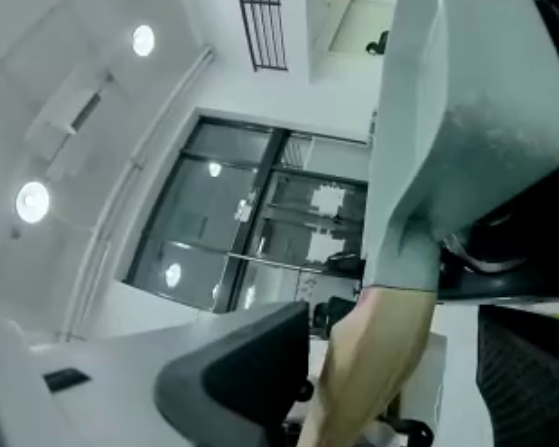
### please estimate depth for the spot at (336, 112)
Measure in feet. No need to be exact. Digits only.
15

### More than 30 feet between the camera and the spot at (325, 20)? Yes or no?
no

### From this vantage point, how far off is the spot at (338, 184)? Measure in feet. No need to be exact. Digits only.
15

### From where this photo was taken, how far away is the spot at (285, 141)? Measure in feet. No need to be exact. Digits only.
16

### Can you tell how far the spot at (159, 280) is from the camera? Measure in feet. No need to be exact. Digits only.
15

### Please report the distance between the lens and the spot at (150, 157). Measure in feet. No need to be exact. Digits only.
16

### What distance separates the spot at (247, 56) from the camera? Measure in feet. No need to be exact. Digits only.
16

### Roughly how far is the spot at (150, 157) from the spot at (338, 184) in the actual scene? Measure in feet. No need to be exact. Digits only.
11

